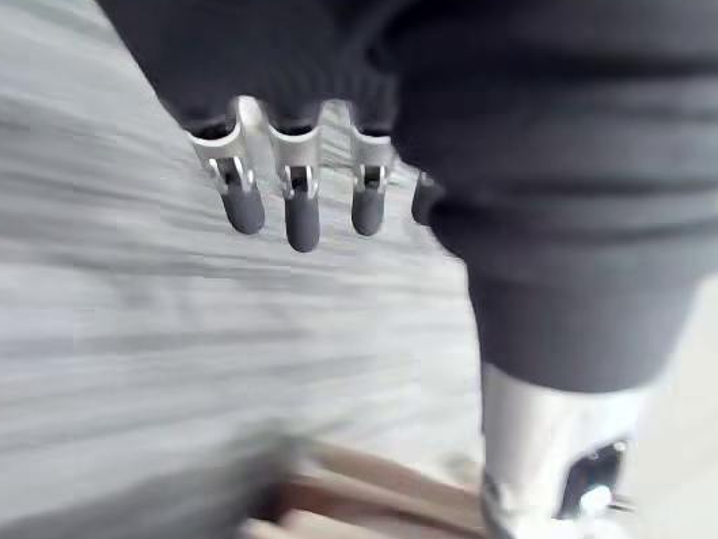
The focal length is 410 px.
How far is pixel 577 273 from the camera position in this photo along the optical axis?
64mm

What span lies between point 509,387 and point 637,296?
0.131ft

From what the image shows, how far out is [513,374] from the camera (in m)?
0.091

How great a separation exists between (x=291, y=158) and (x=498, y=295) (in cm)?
9.7

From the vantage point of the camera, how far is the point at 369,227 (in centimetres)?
18.5

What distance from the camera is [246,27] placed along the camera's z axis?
0.069 m

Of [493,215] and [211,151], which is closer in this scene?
[493,215]

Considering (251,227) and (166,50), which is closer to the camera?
(166,50)

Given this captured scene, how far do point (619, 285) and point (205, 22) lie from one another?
78 millimetres

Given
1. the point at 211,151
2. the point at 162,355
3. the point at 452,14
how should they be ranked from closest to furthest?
the point at 452,14, the point at 211,151, the point at 162,355

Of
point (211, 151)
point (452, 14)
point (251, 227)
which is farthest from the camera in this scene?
point (251, 227)

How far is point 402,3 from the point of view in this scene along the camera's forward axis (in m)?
0.057

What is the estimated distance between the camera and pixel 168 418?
559mm

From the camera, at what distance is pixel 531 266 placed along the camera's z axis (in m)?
0.066

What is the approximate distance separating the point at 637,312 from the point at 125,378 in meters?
0.599

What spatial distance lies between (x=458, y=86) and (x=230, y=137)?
0.093 meters

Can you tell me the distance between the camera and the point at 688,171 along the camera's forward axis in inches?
2.12

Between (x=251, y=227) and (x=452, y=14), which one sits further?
(x=251, y=227)

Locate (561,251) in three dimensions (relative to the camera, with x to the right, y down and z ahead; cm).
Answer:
(3.0, -0.2, 6.3)

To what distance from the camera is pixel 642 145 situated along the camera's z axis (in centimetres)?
5.3

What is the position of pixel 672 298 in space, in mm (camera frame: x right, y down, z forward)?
(50, 5, 66)

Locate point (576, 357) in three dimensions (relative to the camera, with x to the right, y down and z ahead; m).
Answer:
(0.040, 0.016, 0.076)

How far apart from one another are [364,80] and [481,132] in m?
0.029
